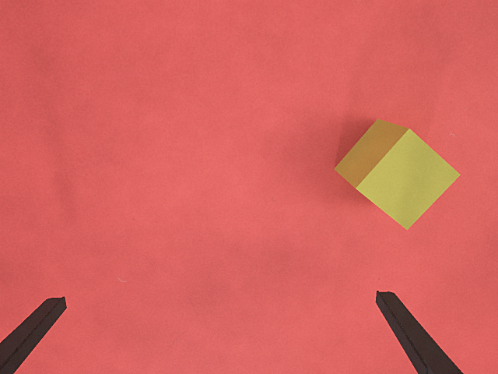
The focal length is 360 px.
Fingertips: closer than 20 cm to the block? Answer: yep
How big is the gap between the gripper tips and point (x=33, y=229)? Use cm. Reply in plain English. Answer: Around 7.3 cm to point (x=33, y=229).
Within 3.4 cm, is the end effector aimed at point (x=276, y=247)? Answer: yep
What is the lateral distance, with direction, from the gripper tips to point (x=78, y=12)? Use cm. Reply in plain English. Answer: My estimate is 4.2 cm left.
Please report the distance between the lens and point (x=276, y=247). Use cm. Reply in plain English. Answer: It's 13.7 cm away.
